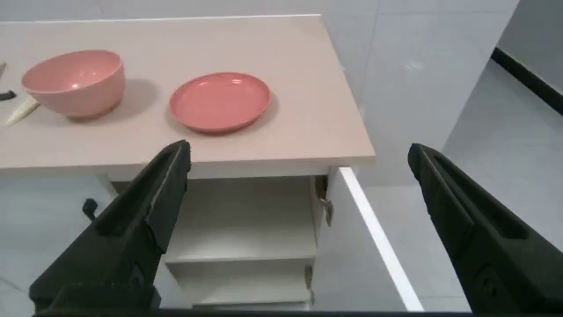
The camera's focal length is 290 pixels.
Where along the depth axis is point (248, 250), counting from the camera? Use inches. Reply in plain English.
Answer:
About 28.3 inches.
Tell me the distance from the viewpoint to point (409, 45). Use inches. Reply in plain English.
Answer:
Maybe 36.3 inches.
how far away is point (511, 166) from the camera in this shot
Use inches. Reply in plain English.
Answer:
That's 54.8 inches.
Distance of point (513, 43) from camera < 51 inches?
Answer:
nope
